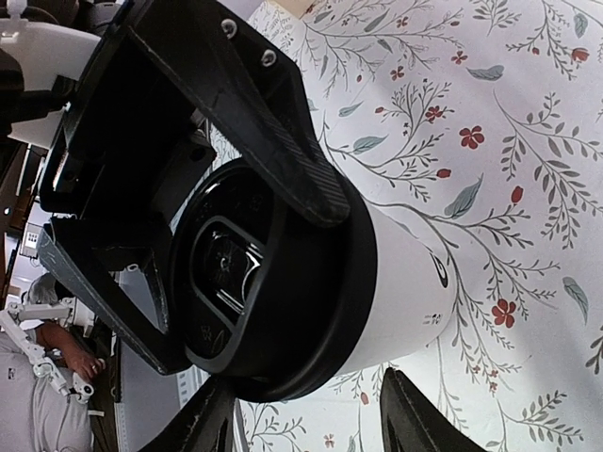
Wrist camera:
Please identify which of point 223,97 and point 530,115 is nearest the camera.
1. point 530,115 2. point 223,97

2.

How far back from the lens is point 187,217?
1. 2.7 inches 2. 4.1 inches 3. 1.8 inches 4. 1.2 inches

2.

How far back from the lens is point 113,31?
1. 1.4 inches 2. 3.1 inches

2.

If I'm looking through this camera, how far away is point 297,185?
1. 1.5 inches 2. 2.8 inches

2.

